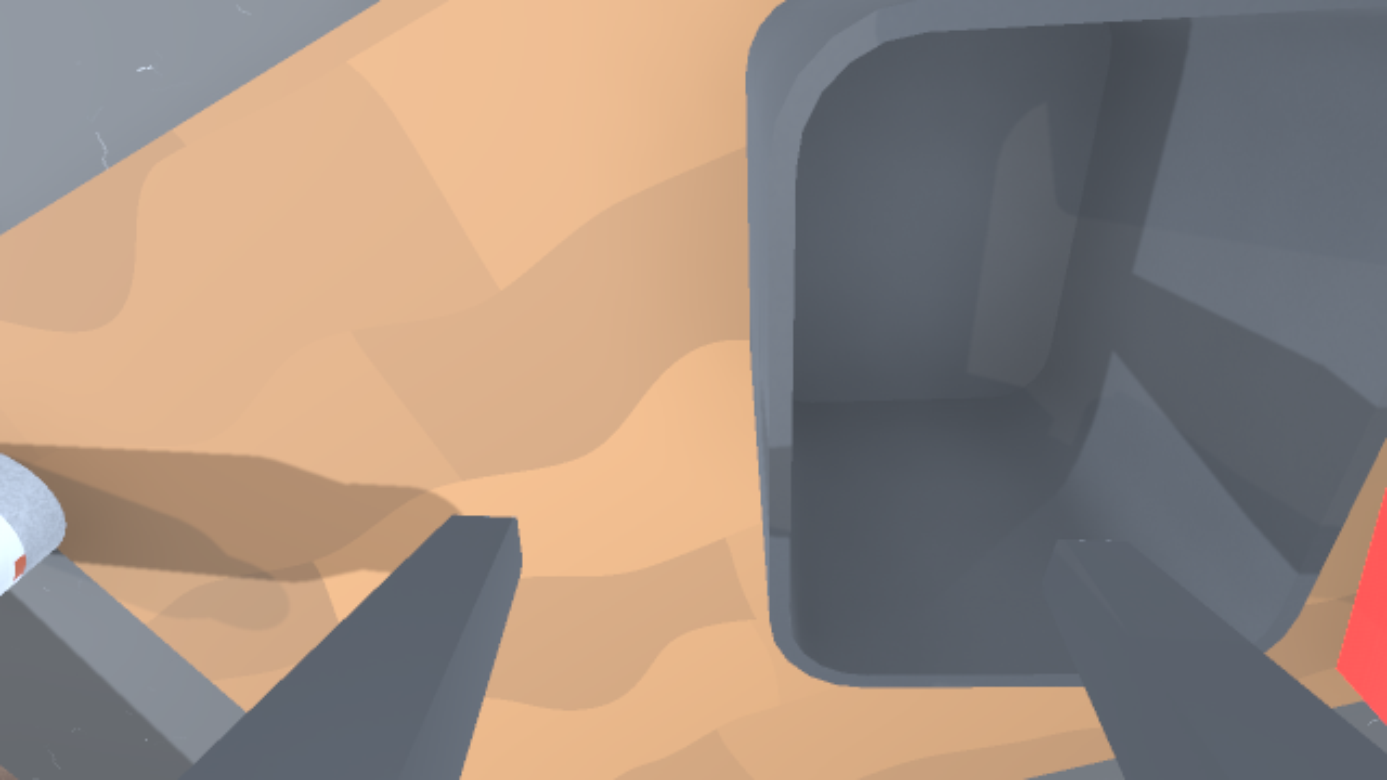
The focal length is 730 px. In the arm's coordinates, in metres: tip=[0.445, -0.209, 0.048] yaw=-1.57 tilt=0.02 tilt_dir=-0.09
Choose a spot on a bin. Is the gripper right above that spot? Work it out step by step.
Bin: pixel (1056, 313)
Spot straight below the gripper: (778, 505)
Offset right in the image ≈ 0.074 m
Offset up in the image ≈ -0.006 m (measured parallel to the ground, though from here the point appears above the landing spot)
Image right, in the arm's axes = (cos(yaw), sin(yaw)) = (cos(-1.57), sin(-1.57)) = (0.001, -1.000)
Image up, in the arm's axes = (-sin(yaw), cos(yaw)) = (1.000, 0.001)
Move = offset right * image right + offset up * image up = 0.074 * (0.001, -1.000) + (-0.006) * (1.000, 0.001) = (-0.006, -0.074) m
Target = tip + move = (0.445, -0.209) + (-0.006, -0.074) = (0.439, -0.283) m
Length of the move = sqrt((-0.006)^2 + (-0.074)^2) = 0.074 m
Lined up (within 0.02 m)? 0.074 >= 0.02, so no
